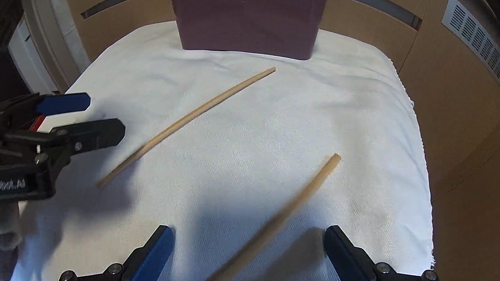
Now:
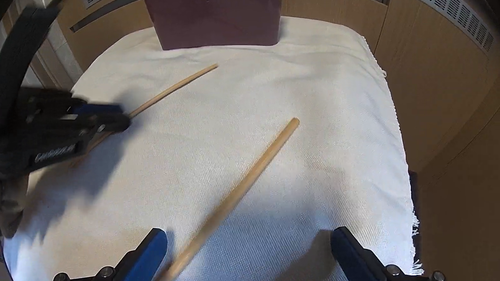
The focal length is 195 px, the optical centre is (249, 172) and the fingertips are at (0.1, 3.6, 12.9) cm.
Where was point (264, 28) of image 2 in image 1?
[301, 40]
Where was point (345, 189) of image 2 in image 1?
[382, 233]
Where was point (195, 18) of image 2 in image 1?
[225, 19]
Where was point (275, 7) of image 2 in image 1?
[316, 19]
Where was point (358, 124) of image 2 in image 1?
[395, 164]
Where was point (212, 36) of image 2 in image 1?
[241, 41]
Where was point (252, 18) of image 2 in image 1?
[289, 29]
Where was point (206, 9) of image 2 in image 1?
[239, 11]
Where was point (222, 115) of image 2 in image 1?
[257, 140]
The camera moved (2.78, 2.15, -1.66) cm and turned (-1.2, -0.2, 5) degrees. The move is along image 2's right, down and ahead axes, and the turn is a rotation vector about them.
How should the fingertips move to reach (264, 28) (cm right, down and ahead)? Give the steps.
Same point in image 1: (301, 40)
Lens distortion: too large to triangulate
Depth ≈ 20.1 cm
Right of the camera ≈ 2.0 cm
Down from the camera ≈ -18.6 cm
Offset = (right, down, depth) − fingertips = (2.0, -18.6, 20.1) − (0.1, 3.6, 12.9) = (1.9, -22.2, 7.2) cm
Would the fingertips close on that exact spot? no
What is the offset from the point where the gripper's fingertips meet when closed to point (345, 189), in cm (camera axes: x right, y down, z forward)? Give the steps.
Same point in image 1: (382, 233)
Lens distortion: too large to triangulate
Depth ≈ 11.9 cm
Right of the camera ≈ 6.5 cm
Down from the camera ≈ 1.2 cm
Offset = (right, down, depth) − fingertips = (6.5, 1.2, 11.9) − (0.1, 3.6, 12.9) = (6.4, -2.4, -1.0) cm
Would the fingertips close on that exact spot? no
